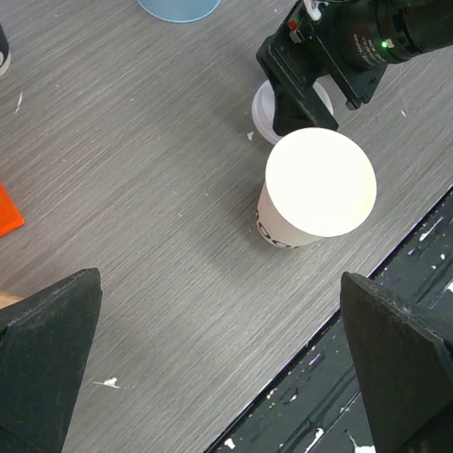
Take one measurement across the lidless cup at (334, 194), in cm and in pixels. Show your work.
Actual span ≈ 8.7 cm
Opposite edges: (264, 180), (374, 203)
Span in pixels = √((374 − 264)² + (203 − 180)²) = 112 px
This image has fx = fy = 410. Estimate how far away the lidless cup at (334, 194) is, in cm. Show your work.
Depth = focal length × actual span / span in pixels = 410 × 8.7 / 112 = 31.8 cm
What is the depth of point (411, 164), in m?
0.454
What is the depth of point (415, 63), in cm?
49.1
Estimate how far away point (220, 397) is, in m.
0.369
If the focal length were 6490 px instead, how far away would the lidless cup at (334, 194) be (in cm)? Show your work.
Depth = focal length × actual span / span in pixels = 6490 × 8.7 / 112 = 504.1 cm
